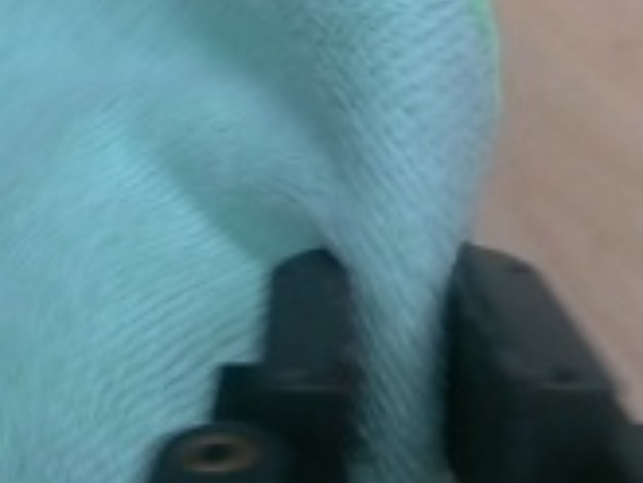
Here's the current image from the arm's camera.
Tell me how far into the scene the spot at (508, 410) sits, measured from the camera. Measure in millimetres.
~76 mm
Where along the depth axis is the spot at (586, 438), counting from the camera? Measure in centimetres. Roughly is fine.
~7 cm
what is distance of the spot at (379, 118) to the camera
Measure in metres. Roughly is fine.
~0.11 m
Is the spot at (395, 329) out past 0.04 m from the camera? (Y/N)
Y
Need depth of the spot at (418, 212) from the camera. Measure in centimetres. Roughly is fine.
~10 cm
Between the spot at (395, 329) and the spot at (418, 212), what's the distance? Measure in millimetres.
~15 mm
